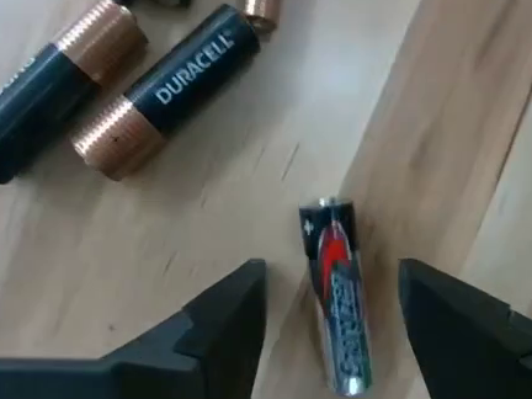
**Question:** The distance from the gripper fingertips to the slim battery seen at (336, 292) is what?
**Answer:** roughly 24 millimetres

